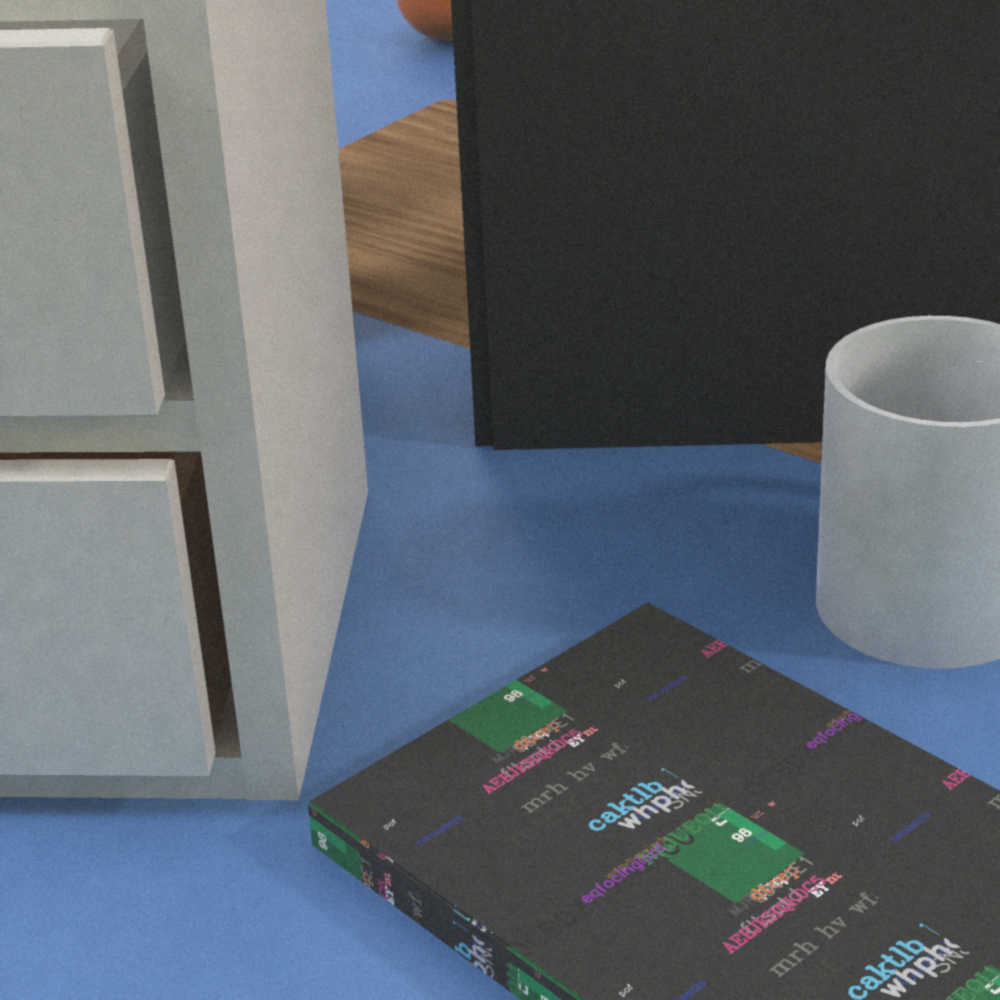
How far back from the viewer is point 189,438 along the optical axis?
2.062 ft

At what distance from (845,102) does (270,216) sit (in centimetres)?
26.3

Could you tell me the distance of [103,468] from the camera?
2.062 ft

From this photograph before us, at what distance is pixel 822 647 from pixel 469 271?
21.3 centimetres

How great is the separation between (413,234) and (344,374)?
0.29 m

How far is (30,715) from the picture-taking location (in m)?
0.67

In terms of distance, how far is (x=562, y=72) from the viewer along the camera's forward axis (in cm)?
80.2

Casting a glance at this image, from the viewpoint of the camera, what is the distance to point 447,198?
3.667ft

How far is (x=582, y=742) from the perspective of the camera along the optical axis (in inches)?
27.13

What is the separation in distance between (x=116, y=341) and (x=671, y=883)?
0.23 m

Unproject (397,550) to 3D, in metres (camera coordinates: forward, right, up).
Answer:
(0.826, -0.040, -0.020)

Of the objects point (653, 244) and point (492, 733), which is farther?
point (653, 244)

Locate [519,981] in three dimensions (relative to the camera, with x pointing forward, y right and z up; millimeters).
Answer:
(612, 6, -139)

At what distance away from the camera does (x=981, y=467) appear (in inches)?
27.66

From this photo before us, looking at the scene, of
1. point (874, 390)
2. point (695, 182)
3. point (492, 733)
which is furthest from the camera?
point (695, 182)

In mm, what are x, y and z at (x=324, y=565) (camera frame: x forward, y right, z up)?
(752, -62, -23)

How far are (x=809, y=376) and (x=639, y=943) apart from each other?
32.5cm

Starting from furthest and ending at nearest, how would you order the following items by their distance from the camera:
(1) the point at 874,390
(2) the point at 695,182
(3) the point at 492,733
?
(2) the point at 695,182 > (1) the point at 874,390 > (3) the point at 492,733

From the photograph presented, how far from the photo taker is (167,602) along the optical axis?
2.117 ft

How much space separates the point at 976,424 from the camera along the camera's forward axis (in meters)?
0.69

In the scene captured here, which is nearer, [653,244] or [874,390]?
[874,390]

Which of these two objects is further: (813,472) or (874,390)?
(813,472)

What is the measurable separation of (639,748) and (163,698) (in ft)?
0.50
